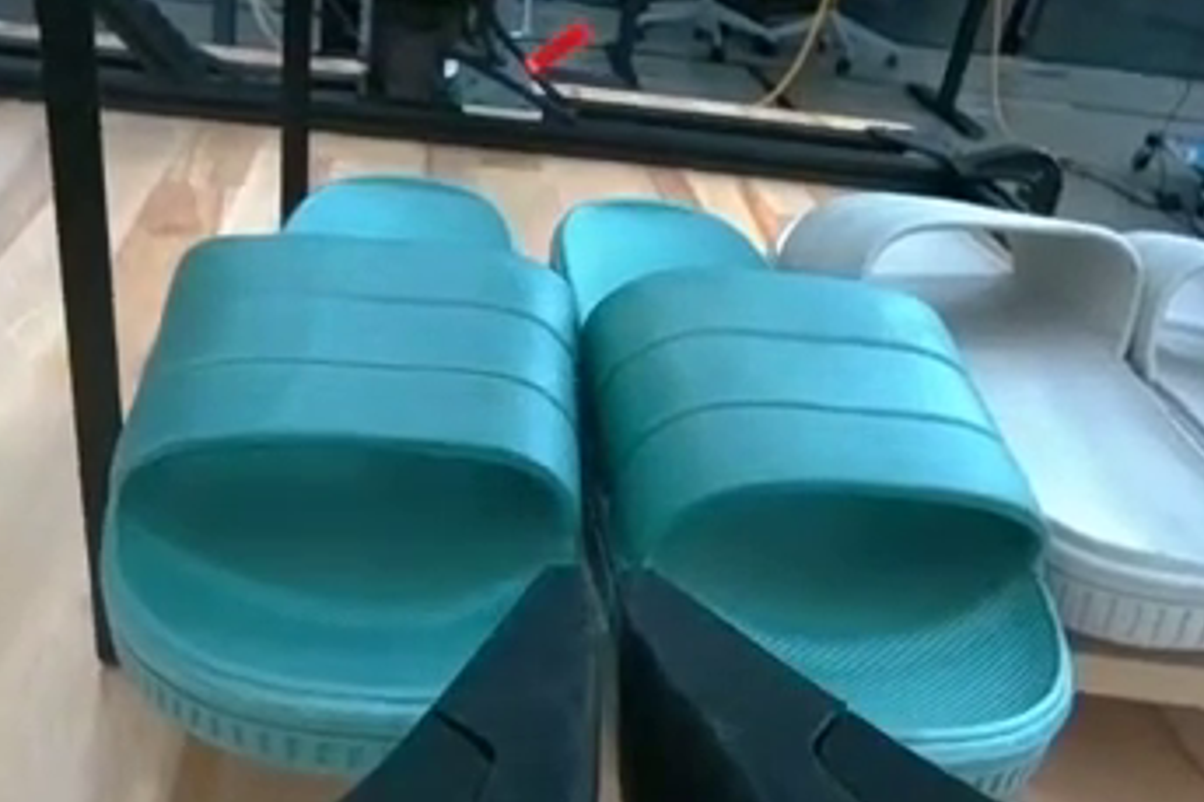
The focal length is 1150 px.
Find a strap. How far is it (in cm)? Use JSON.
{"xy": [1072, 271], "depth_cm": 36.6}
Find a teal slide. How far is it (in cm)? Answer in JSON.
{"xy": [341, 516], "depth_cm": 23.7}
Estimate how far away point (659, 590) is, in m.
0.099
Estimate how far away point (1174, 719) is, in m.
0.329
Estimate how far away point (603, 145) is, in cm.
73.0
